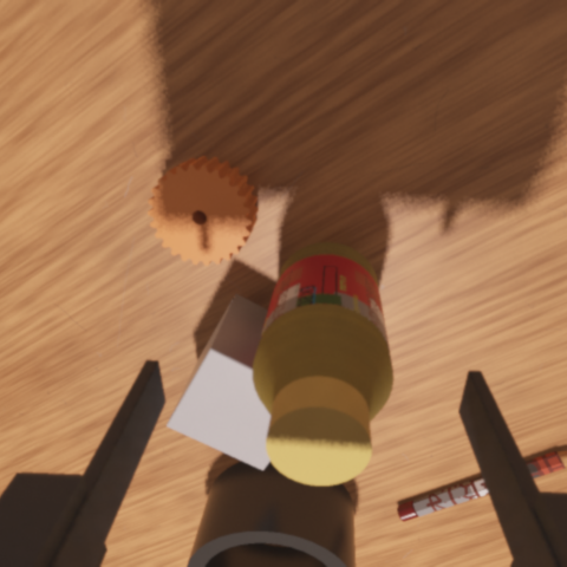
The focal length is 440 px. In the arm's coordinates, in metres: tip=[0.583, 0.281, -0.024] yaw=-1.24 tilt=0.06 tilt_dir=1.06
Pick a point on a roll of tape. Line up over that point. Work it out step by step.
Roll of tape: at (273, 519)
Spot straight below the gripper: (315, 346)
Gap right in the image ≈ -0.020 m
Gap up in the image ≈ -0.119 m
Image right, in the arm's axes = (cos(yaw), sin(yaw)) = (cos(-1.24), sin(-1.24)) = (0.325, -0.946)
Image up, in the arm's axes = (-sin(yaw), cos(yaw)) = (0.946, 0.325)
Move = gap right * image right + gap up * image up = -0.020 * (0.325, -0.946) + (-0.119) * (0.946, 0.325) = (-0.119, -0.020) m
New position = tip + move = (0.583, 0.281) + (-0.119, -0.020) = (0.464, 0.261) m
Length of the move = sqrt((-0.119)^2 + (-0.020)^2) = 0.121 m
Already lined up (within 0.02 m)? 0.121 >= 0.02, so no
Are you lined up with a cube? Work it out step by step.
Cube: at (227, 389)
Spot straight below the gripper: (315, 346)
Gap right in the image ≈ -0.036 m
Gap up in the image ≈ -0.030 m
Image right, in the arm's axes = (cos(yaw), sin(yaw)) = (cos(-1.24), sin(-1.24)) = (0.325, -0.946)
Image up, in the arm's axes = (-sin(yaw), cos(yaw)) = (0.946, 0.325)
Move = gap right * image right + gap up * image up = -0.036 * (0.325, -0.946) + (-0.030) * (0.946, 0.325) = (-0.040, 0.024) m
New position = tip + move = (0.583, 0.281) + (-0.040, 0.024) = (0.543, 0.305) m
Length of the move = sqrt((-0.040)^2 + 0.024^2) = 0.047 m
Lined up (within 0.02 m)? 0.047 >= 0.02, so no
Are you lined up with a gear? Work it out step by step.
Gear: at (209, 197)
Spot straight below the gripper: (315, 346)
Gap right in the image ≈ -0.045 m
Gap up in the image ≈ 0.042 m
Image right, in the arm's axes = (cos(yaw), sin(yaw)) = (cos(-1.24), sin(-1.24)) = (0.325, -0.946)
Image up, in the arm's axes = (-sin(yaw), cos(yaw)) = (0.946, 0.325)
Move = gap right * image right + gap up * image up = -0.045 * (0.325, -0.946) + 0.042 * (0.946, 0.325) = (0.025, 0.056) m
New position = tip + move = (0.583, 0.281) + (0.025, 0.056) = (0.608, 0.337) m
Length of the move = sqrt(0.025^2 + 0.056^2) = 0.061 m
Lined up (within 0.02 m)? 0.061 >= 0.02, so no
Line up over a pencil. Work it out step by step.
Pencil: at (478, 487)
Spot straight below the gripper: (315, 346)
Gap right in the image ≈ 0.094 m
Gap up in the image ≈ -0.125 m
Image right, in the arm's axes = (cos(yaw), sin(yaw)) = (cos(-1.24), sin(-1.24)) = (0.325, -0.946)
Image up, in the arm's axes = (-sin(yaw), cos(yaw)) = (0.946, 0.325)
Move = gap right * image right + gap up * image up = 0.094 * (0.325, -0.946) + (-0.125) * (0.946, 0.325) = (-0.088, -0.130) m
New position = tip + move = (0.583, 0.281) + (-0.088, -0.130) = (0.495, 0.151) m
Length of the move = sqrt((-0.088)^2 + (-0.130)^2) = 0.157 m
Already lined up (within 0.02 m)? 0.157 >= 0.02, so no
